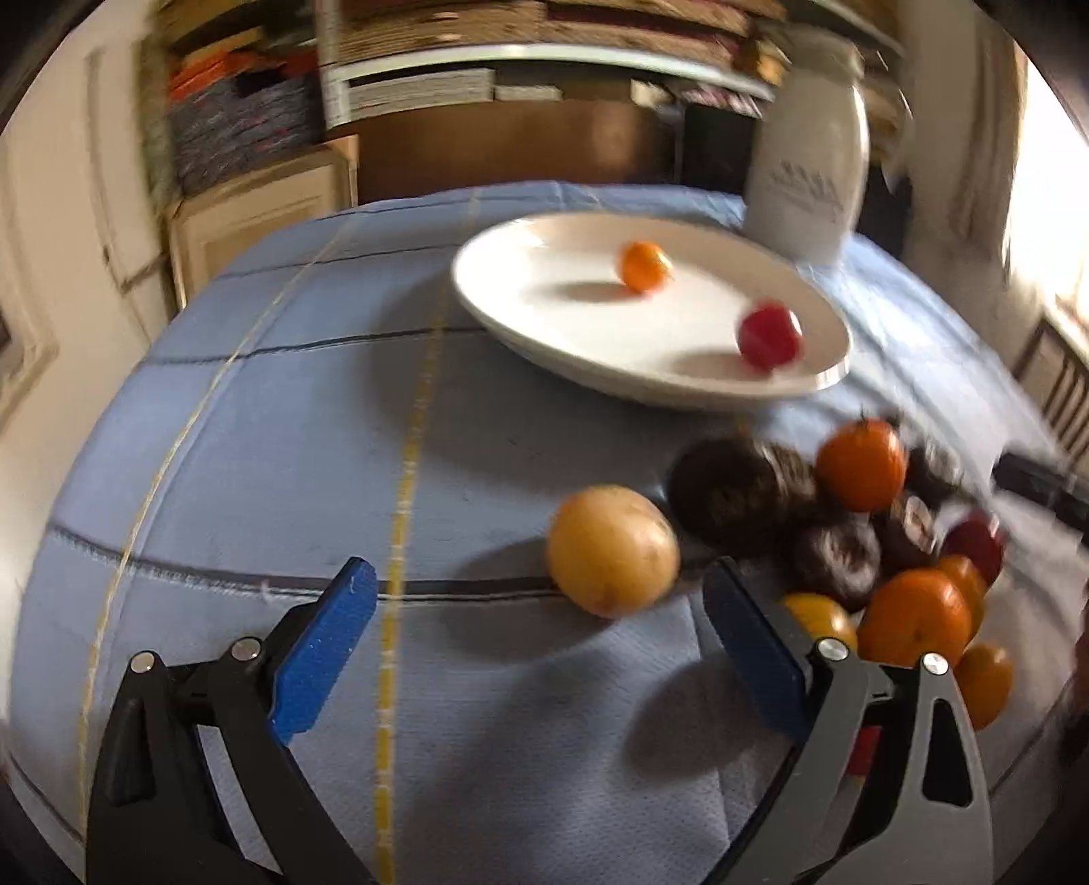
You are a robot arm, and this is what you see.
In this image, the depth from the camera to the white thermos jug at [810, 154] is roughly 28.1cm.
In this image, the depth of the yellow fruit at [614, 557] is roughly 11.3cm.
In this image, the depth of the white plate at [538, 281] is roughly 27.2cm.
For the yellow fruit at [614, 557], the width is 3.9cm.
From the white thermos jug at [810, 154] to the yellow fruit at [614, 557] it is 45.4cm.
